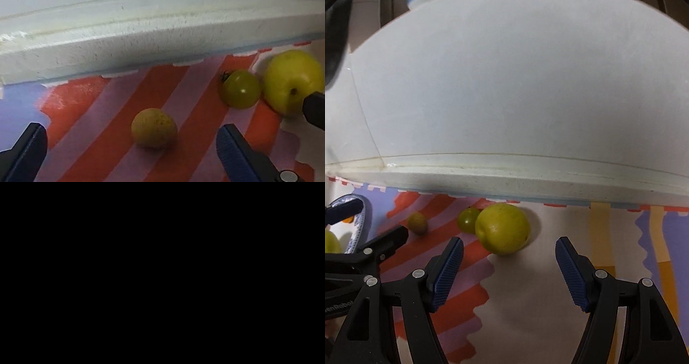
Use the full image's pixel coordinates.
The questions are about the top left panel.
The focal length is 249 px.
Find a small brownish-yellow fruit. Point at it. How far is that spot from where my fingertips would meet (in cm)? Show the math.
Where the fingertips would meet: at (130, 125), depth ~ 13.1 cm
Small brownish-yellow fruit: at (154, 127), depth ~ 14.1 cm
Forward = object depth - fingertip depth = 14.1 - 13.1 = 1.0 cm
Right of the fingertips ~ 1.4 cm
Down from the fingertips ~ 0.4 cm
Distance = sqrt(forward**2 + right**2 + down**2) = sqrt(1.0**2 + 1.4**2 + 0.4**2) = 1.8 cm
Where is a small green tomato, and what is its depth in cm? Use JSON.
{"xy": [241, 89], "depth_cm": 15.5}
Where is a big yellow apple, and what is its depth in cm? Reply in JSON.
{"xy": [294, 80], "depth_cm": 13.4}
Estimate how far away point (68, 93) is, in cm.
17.6
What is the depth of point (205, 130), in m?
0.156
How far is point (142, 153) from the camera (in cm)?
14.7
